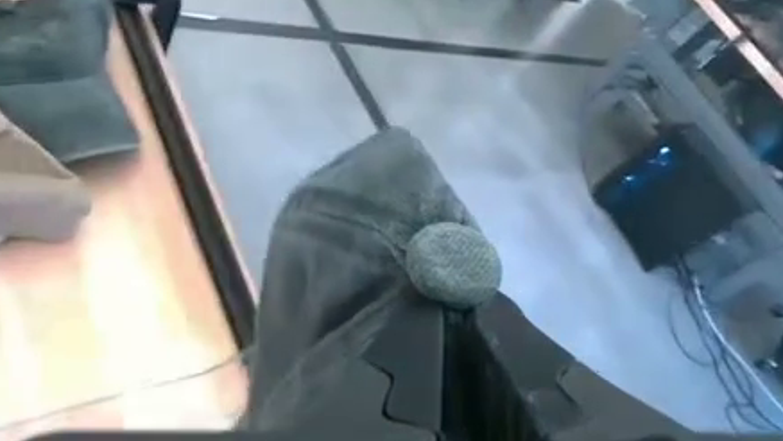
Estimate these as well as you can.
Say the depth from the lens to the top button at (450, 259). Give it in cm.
9.9 cm from the camera.
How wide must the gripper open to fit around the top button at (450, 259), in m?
My estimate is 0.016 m.
